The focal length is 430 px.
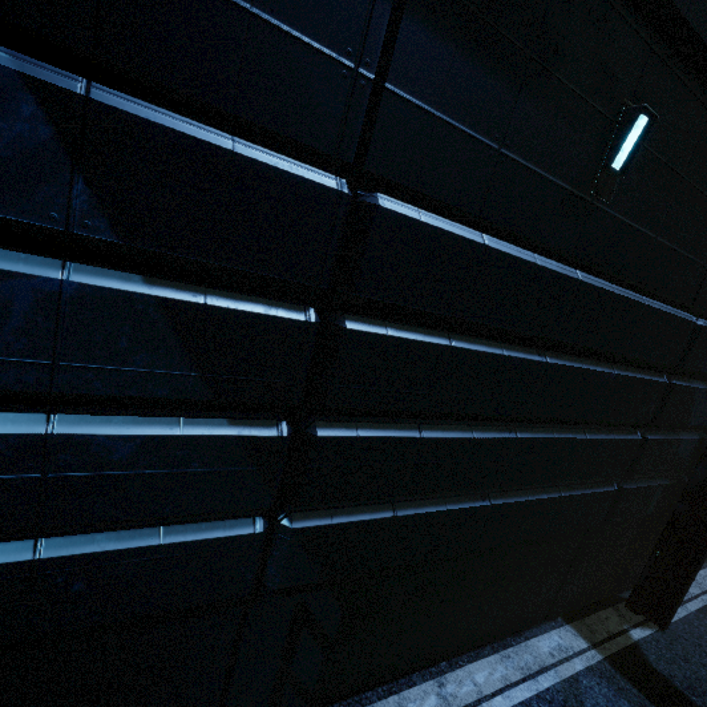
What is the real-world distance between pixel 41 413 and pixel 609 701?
8651 mm

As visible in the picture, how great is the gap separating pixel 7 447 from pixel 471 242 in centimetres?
360

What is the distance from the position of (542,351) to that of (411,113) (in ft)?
9.60

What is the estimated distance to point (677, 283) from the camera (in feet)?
19.6

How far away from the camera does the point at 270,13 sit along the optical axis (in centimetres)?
264

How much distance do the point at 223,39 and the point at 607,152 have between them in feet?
12.7

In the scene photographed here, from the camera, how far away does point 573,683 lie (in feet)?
21.6

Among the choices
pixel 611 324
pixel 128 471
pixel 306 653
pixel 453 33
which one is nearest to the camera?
pixel 128 471

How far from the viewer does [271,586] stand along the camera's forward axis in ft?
12.9

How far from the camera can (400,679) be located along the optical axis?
5900mm

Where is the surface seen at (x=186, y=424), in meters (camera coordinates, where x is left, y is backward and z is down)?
(1.19, -3.05, 0.51)

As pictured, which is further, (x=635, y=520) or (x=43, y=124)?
(x=635, y=520)

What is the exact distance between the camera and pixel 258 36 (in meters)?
2.65

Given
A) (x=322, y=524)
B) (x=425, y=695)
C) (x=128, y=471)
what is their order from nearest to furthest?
1. (x=128, y=471)
2. (x=322, y=524)
3. (x=425, y=695)

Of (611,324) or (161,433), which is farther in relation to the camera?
(611,324)

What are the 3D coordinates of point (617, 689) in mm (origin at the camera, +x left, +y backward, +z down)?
(-4277, -6695, 5443)

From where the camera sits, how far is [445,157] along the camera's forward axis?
354 centimetres

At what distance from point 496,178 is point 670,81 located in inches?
100.0

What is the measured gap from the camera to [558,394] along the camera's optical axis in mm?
5074

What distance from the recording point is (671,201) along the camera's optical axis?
5.25 metres

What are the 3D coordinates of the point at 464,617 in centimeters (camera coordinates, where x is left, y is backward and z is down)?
(-165, -619, 392)

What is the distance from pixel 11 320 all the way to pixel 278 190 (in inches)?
66.4

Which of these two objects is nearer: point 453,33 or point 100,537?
point 100,537
